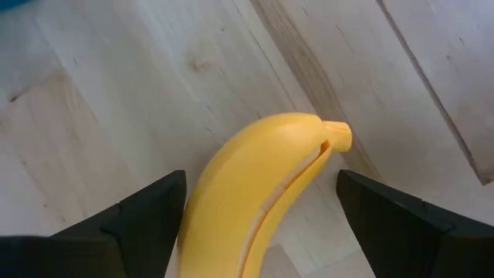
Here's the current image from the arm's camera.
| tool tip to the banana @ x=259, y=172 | 1 in |
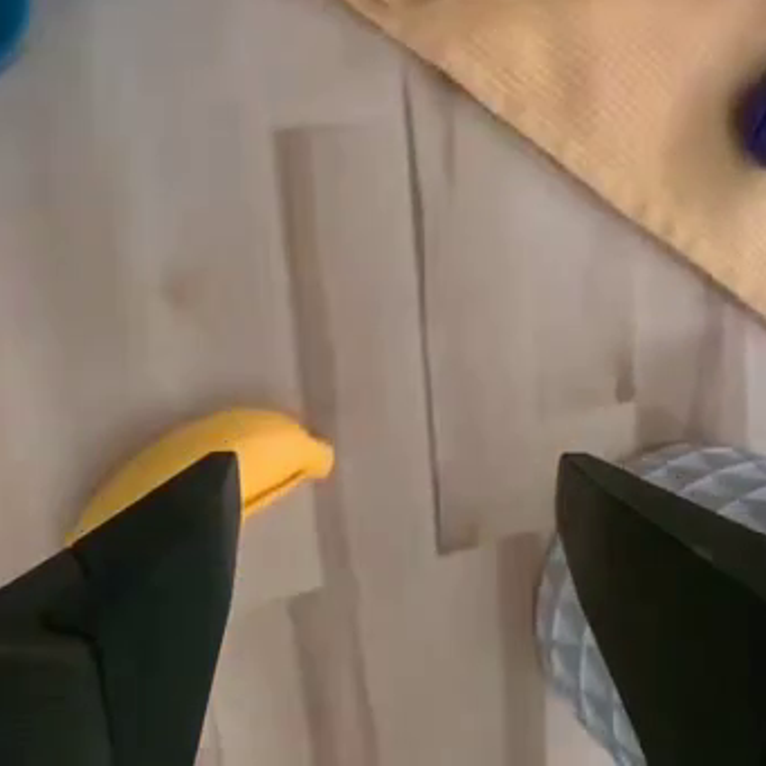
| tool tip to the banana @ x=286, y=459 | 4 in |
